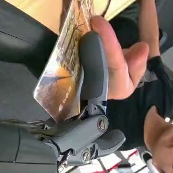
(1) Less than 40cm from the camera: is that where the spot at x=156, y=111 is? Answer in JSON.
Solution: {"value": false}
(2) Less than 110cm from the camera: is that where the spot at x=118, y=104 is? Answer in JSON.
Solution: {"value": true}
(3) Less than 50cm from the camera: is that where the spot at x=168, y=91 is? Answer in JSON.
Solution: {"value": false}
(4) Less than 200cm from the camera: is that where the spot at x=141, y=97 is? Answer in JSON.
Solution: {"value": true}
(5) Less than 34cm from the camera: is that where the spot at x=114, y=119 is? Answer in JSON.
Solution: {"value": false}
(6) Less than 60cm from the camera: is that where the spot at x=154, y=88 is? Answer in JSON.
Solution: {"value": false}
